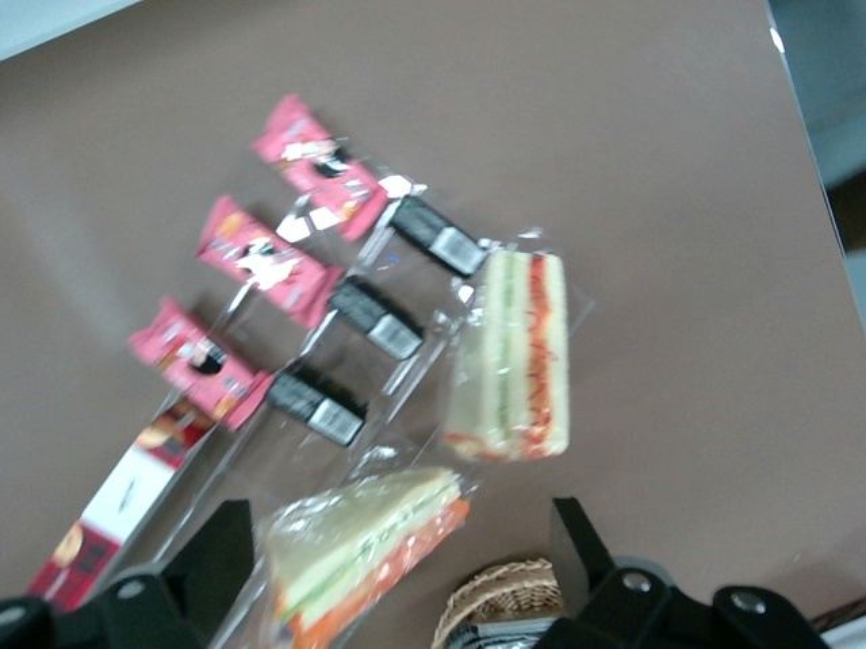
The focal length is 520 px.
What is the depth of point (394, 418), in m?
0.527
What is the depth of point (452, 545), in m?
0.552
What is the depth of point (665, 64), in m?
0.500
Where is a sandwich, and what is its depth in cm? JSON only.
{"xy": [506, 415], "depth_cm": 28.2}
